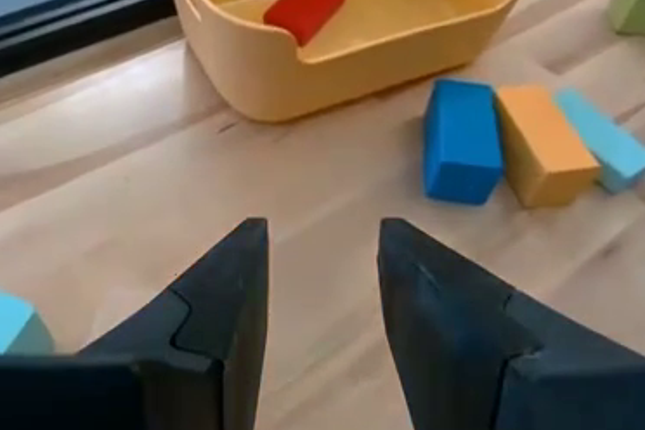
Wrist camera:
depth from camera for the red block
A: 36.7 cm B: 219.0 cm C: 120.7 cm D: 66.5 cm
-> A
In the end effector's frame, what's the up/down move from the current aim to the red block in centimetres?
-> up by 1.8 cm
